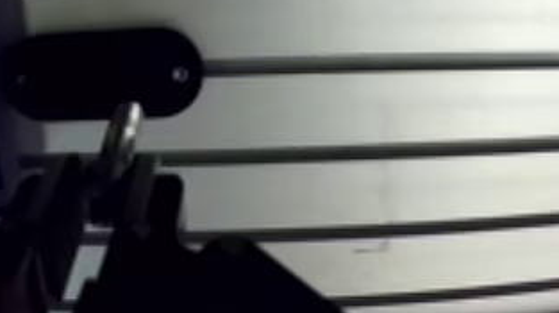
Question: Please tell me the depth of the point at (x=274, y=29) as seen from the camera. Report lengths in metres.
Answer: 0.34

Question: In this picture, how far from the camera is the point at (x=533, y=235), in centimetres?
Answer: 40

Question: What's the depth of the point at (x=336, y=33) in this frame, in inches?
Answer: 13

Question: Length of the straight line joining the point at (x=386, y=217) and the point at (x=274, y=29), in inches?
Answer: 5

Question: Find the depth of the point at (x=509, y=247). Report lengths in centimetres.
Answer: 40

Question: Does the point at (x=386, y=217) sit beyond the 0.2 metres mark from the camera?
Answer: yes

